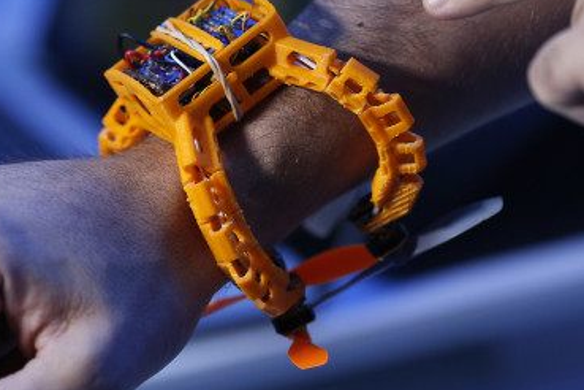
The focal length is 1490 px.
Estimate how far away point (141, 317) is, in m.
0.380
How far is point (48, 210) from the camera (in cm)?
38.8
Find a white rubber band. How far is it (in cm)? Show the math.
Position in the image: (208, 57)
Edges: (166, 19), (242, 116)
Size in pixels = sqrt((242 - 166)^2 + (116 - 19)^2) = 123 px
True size ≈ 3.5 cm
Depth = focal length * true size / size in pixels = 1490 * 3.5 / 123 = 42.4 cm
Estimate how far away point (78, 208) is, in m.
0.394
